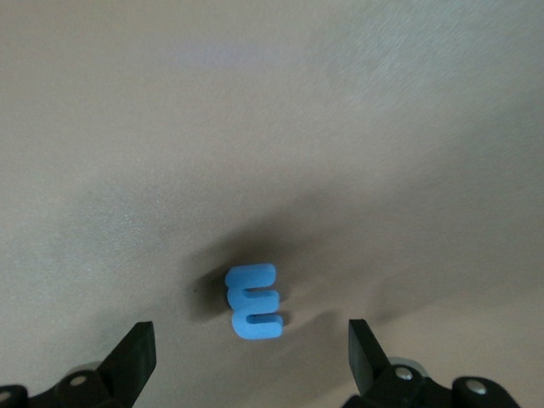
[request] Depth to the small blue foam letter, please. In millimeters, please. A rough figure will do. Reply in plain English.
[reply] About 160 mm from the camera.
[request] how far left right up down to get on the small blue foam letter
In millimeters, please. A rough figure will do. Reply in plain English.
[reply] It needs 2 mm right and 3 mm up.
